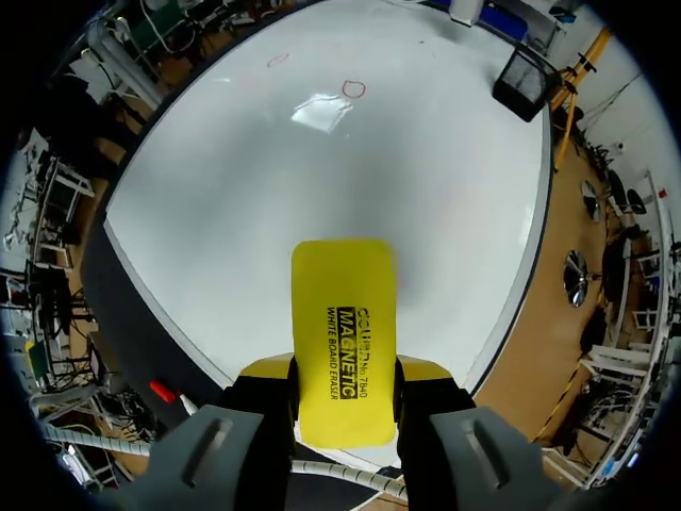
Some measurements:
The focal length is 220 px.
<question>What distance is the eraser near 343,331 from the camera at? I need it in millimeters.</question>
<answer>91</answer>
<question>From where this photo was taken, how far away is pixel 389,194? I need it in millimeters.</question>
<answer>194</answer>
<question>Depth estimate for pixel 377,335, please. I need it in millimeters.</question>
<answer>92</answer>
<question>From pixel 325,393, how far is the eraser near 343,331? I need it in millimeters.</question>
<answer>29</answer>
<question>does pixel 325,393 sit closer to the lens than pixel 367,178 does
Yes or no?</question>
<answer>yes</answer>
